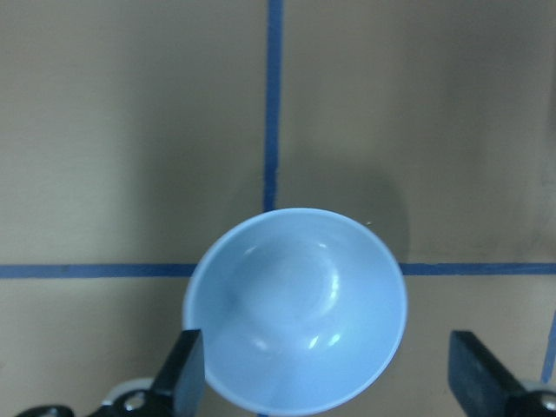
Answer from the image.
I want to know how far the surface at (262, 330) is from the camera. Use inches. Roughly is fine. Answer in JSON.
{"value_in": 12}

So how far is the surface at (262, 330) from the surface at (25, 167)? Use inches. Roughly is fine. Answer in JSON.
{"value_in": 8}

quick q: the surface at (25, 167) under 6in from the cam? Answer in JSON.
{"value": false}

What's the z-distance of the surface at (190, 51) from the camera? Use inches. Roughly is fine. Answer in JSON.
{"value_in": 11}

